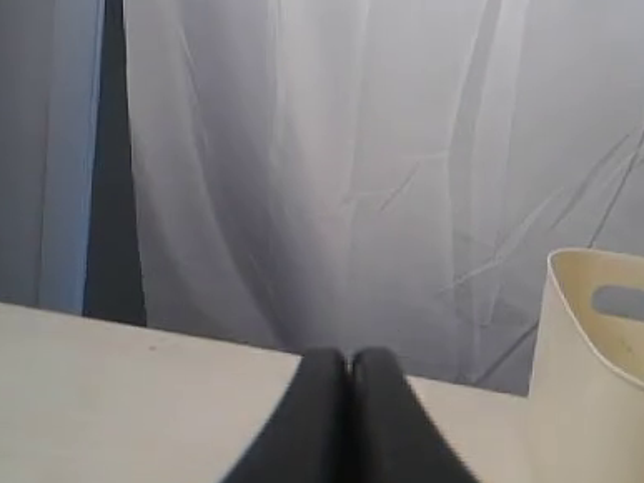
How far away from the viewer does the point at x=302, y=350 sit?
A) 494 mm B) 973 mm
B)
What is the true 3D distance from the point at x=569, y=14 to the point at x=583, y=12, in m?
0.012 m
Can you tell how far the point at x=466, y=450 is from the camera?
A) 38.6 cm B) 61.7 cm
B)
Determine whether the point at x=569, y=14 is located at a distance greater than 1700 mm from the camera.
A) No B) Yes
A)
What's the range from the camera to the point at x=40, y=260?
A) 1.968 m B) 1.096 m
B)
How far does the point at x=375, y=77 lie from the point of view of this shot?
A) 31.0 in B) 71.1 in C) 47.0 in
A)
